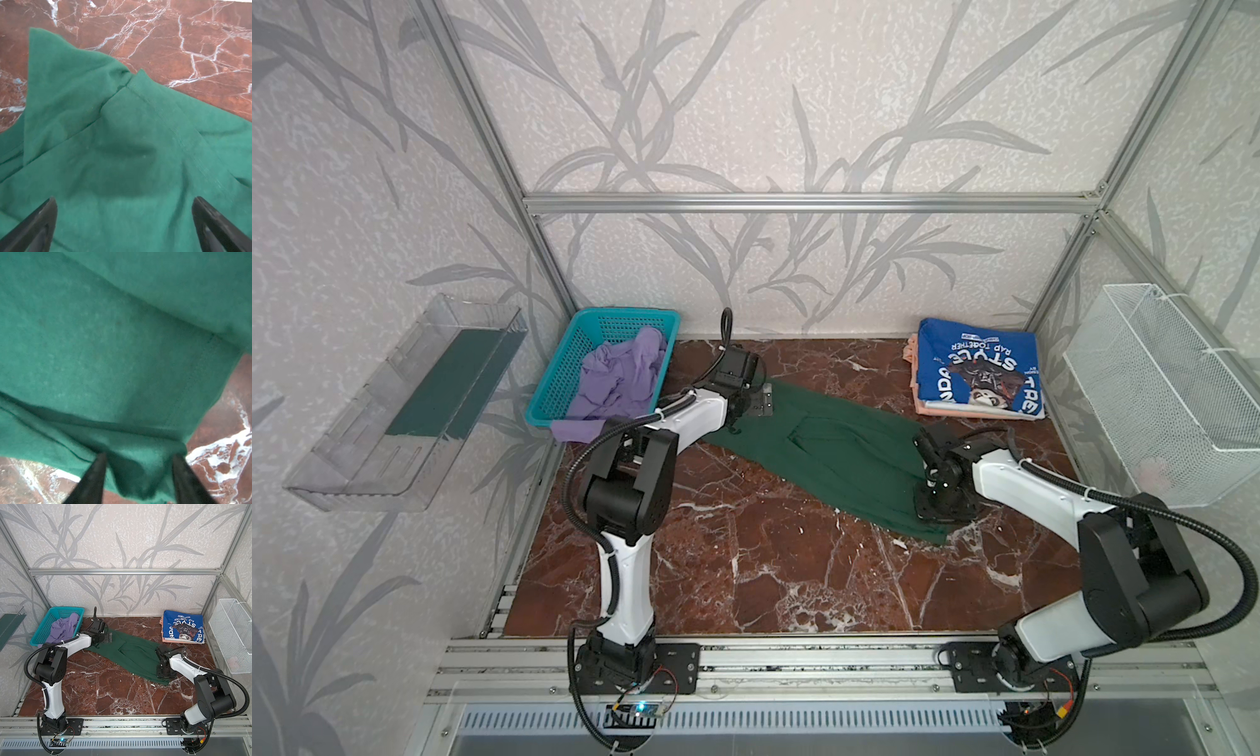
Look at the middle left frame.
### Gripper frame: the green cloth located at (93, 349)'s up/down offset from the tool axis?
That's 0.064 metres up, gripper frame.

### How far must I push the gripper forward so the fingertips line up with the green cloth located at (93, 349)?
0.023 metres along the approach axis.

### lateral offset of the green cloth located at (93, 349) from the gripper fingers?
It comes to 0.025 metres to the left.

